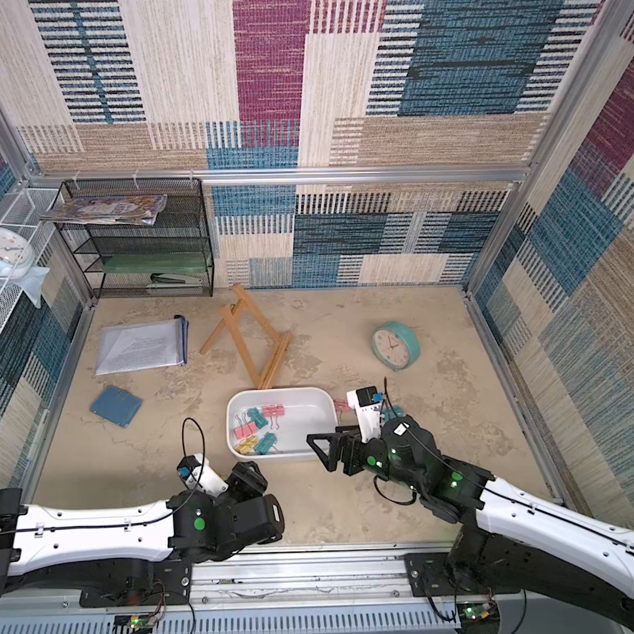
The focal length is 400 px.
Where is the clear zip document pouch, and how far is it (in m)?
(163, 343), 1.089 m
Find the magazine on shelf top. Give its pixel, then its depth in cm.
(100, 209), 89.1 cm
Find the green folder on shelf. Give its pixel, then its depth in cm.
(180, 263), 102.5 cm
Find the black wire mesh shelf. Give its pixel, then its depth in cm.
(159, 258), 115.0 cm
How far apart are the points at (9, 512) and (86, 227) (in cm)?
78.9
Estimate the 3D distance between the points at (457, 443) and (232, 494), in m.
0.56
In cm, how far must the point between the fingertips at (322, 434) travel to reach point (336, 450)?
10.1
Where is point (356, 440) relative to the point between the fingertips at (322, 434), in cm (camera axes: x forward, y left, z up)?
-10.2, -4.3, 1.6
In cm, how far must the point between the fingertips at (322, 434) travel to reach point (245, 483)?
18.0
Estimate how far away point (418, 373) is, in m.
1.03
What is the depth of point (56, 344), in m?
1.09
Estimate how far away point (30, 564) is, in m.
0.43
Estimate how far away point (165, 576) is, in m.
0.75
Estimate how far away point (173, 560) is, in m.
0.52
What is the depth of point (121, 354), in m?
1.08
